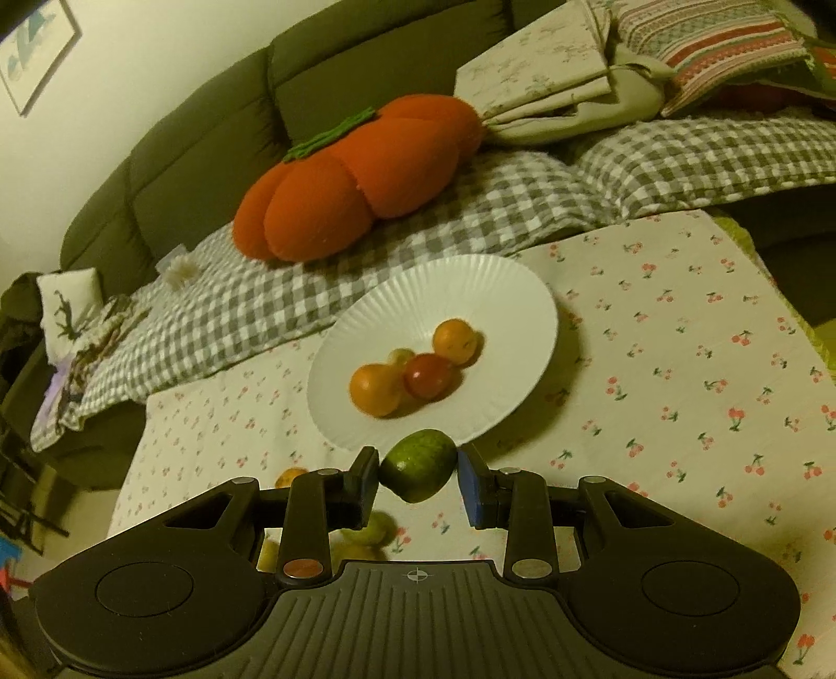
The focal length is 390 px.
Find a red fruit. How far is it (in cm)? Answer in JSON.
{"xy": [429, 375], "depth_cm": 29.3}
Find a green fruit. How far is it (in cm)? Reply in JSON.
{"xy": [418, 464], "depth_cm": 12.8}
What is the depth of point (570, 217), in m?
0.34
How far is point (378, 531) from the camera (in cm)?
24.2
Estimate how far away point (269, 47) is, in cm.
74.3
